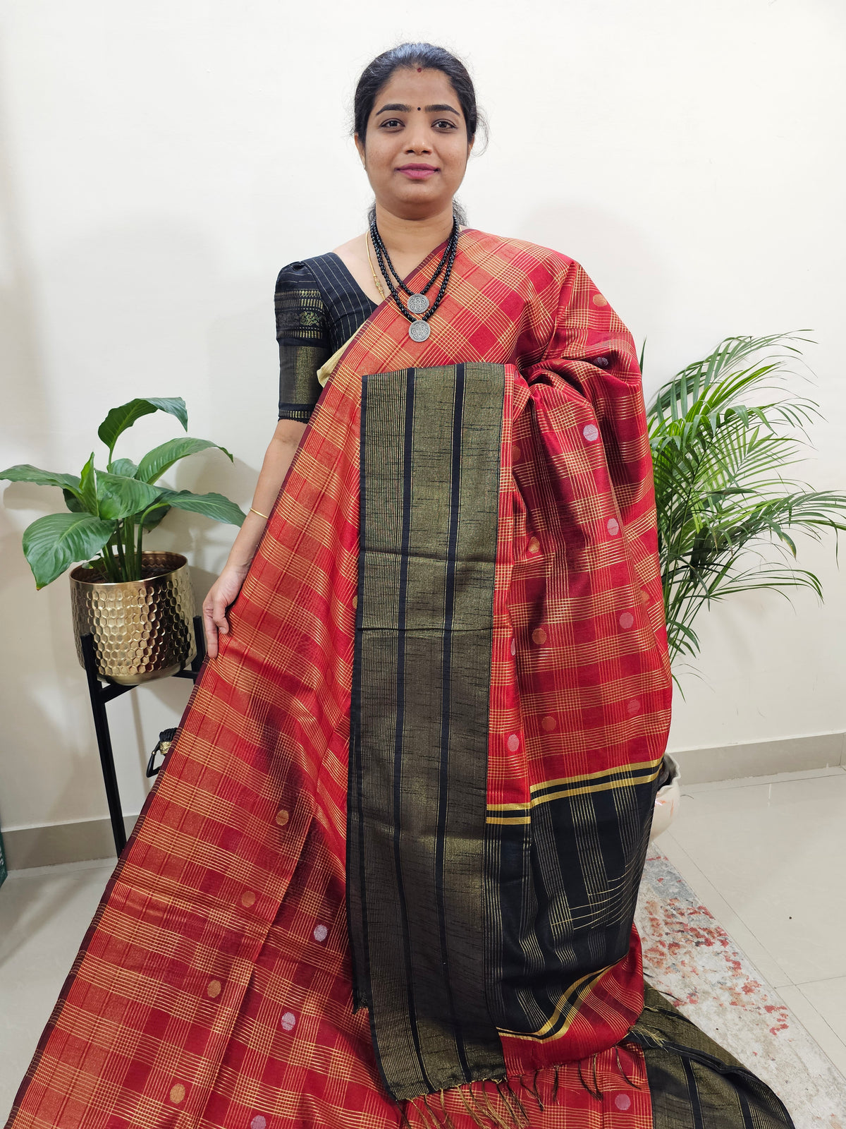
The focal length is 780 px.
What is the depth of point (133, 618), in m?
1.32
